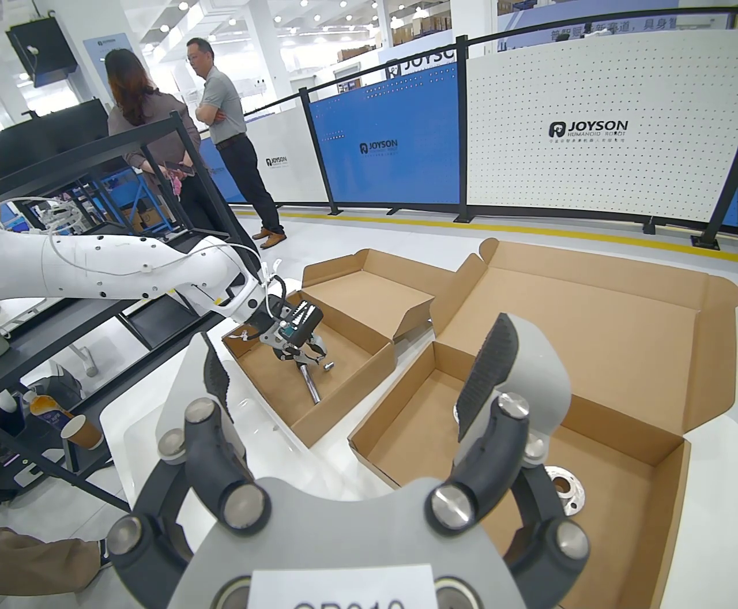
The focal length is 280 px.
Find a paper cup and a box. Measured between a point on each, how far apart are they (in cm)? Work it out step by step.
Paper cup: pixel (81, 432), depth ≈ 66.1 cm
Box: pixel (370, 299), depth ≈ 63.4 cm
Difference in the image plane ≈ 78.5 cm
Depth difference = 66.1 - 63.4 = 2.7 cm
Straight-line distance = √(difference in the image plane² + depth difference²) = √(78.5² + 2.7²) = 78.5 cm
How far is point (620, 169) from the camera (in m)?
1.422
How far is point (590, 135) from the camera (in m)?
1.435
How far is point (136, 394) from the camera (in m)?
0.584
